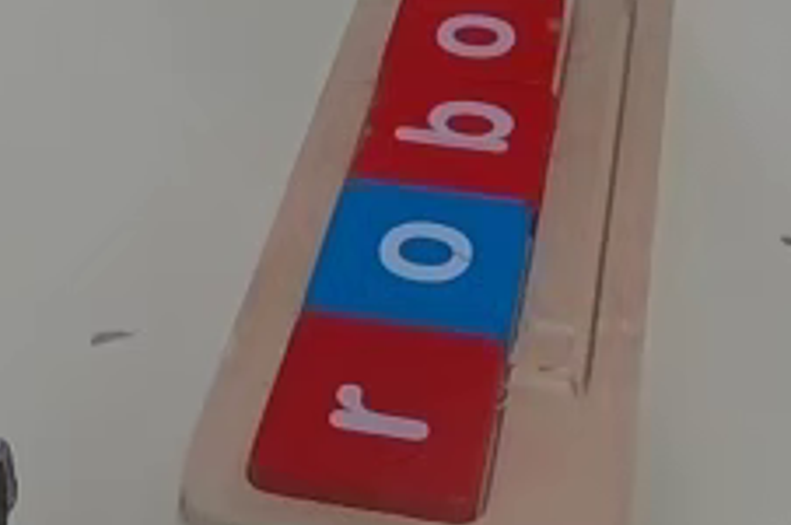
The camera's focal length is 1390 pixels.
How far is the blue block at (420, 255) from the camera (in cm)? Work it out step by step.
Real size: about 2.8 cm
Endpoints: (328, 240), (524, 273)
Size in pixels = sqrt((524 - 328)^2 + (273 - 240)^2) = 199 px
Distance from the camera = focal length * real size / size in pixels = 1390 * 2.8 / 199 = 19.6 cm
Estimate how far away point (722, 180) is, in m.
0.22
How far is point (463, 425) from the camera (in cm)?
17.4
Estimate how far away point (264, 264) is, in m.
0.20
